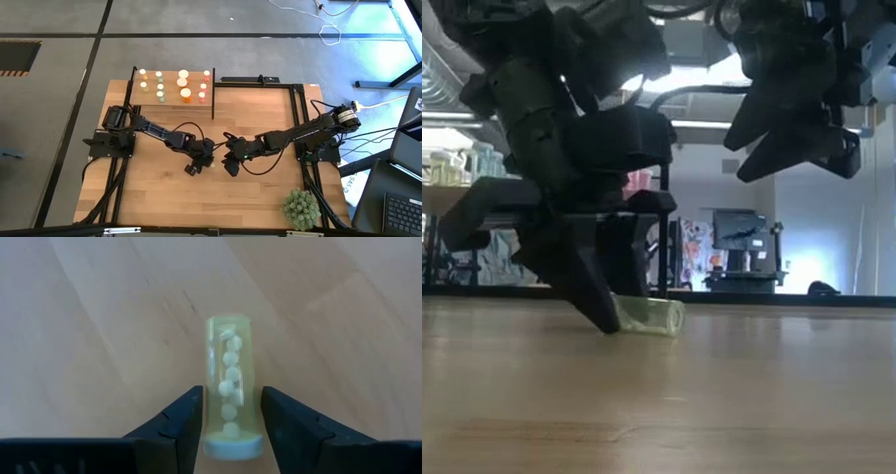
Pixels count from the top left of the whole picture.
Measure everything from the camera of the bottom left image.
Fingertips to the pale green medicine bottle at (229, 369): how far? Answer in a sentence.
The pale green medicine bottle at (229, 369) sits 1.5 cm from the gripper's fingertips.
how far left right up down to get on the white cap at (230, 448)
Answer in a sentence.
Depth aside, aligning with the white cap at (230, 448) needs a move of 0.3 cm left and 1.1 cm down.
